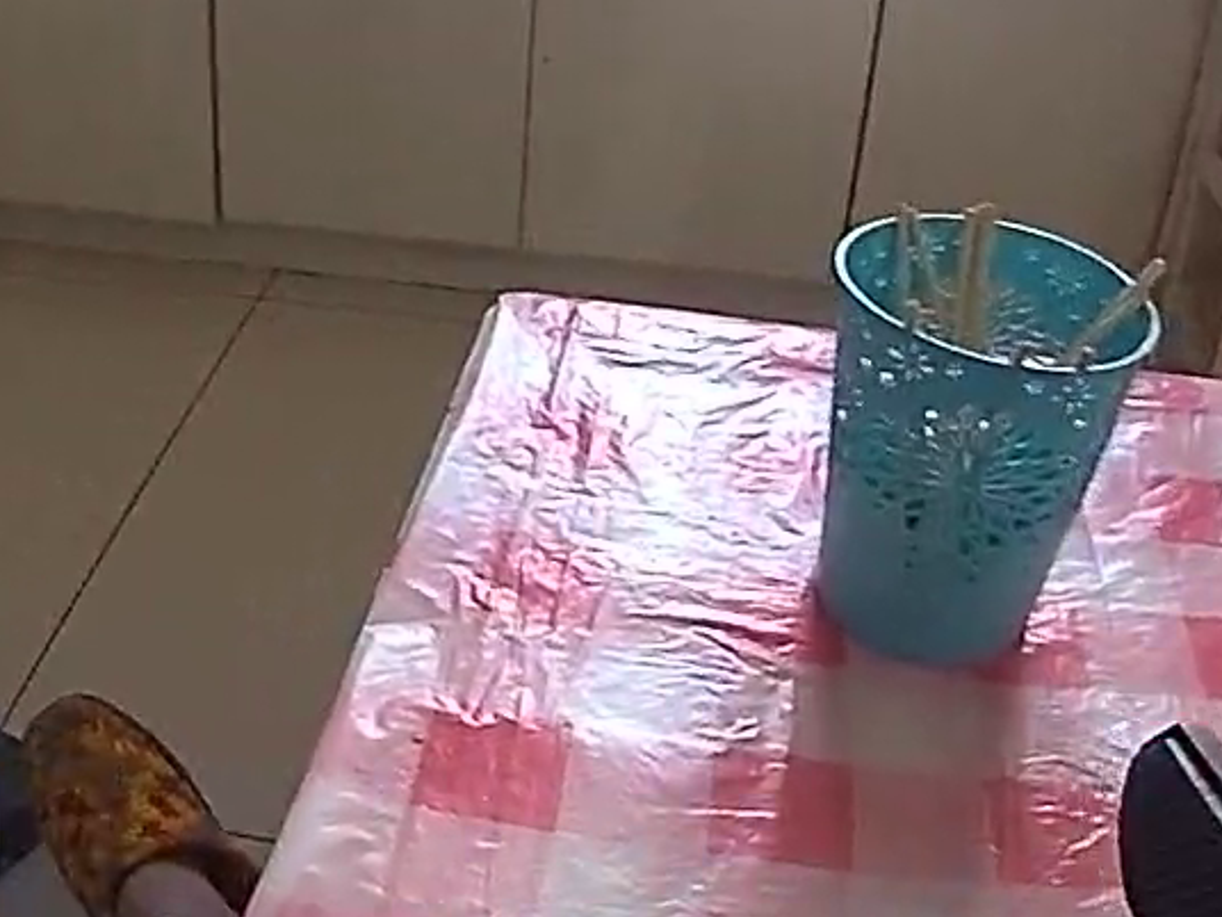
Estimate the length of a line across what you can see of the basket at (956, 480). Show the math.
Physical span ≈ 19.2 cm
Edge pixels: (979, 662), (1004, 225)
Span in the image = √((1004 - 979)² + (662 - 225)²) = 438 px
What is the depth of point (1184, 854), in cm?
9.7
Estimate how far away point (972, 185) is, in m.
1.531
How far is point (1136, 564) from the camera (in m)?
0.641
